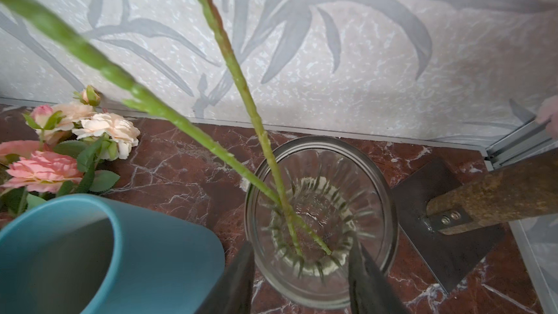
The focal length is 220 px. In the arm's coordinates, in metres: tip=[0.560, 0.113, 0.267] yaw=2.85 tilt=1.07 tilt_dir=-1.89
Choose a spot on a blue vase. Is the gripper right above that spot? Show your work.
Blue vase: pixel (150, 267)
Spot straight below the gripper: (292, 278)
Offset right in the image ≈ -0.094 m
Offset up in the image ≈ -0.002 m
Image right, in the arm's axes = (cos(yaw), sin(yaw)) = (cos(2.85), sin(2.85)) = (-0.958, 0.287)
Image up, in the arm's axes = (-sin(yaw), cos(yaw)) = (-0.287, -0.958)
Move = offset right × image right + offset up × image up = -0.094 × (-0.958, 0.287) + (-0.002) × (-0.287, -0.958) = (0.091, -0.025) m
New position = tip + move = (0.560, 0.113) + (0.091, -0.025) = (0.651, 0.088) m
Distance to move = √(0.091² + (-0.025)²) = 0.094 m
Lined up (within 0.02 m)? 0.094 ≥ 0.02, so no
